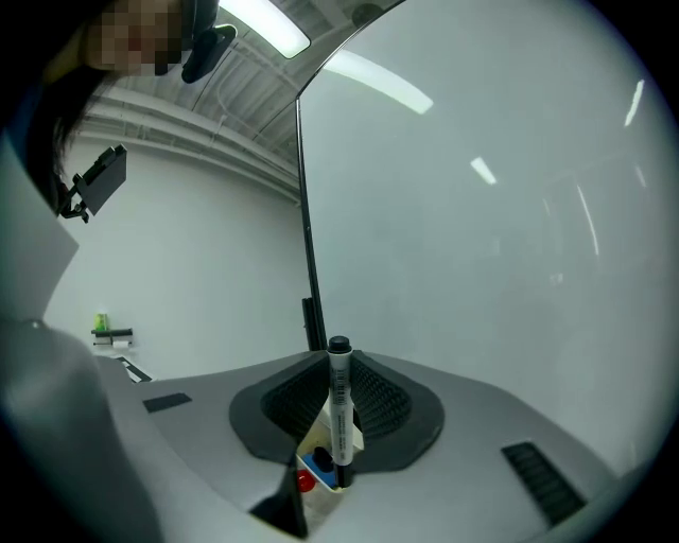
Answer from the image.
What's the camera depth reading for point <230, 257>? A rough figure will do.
128 cm

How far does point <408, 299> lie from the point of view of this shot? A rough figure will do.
14 cm

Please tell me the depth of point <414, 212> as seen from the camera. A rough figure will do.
13 cm

